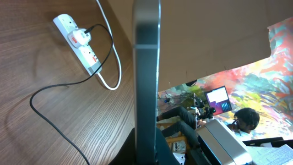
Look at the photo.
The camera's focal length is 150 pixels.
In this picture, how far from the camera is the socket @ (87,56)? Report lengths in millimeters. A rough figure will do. 485 millimetres
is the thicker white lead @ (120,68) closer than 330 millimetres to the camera No
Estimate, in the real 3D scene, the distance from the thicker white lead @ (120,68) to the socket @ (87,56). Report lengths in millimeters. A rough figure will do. 206 millimetres
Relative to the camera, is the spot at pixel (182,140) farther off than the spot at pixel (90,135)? Yes
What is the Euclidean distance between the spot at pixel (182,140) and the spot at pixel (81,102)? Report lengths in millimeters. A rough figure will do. 1489 millimetres
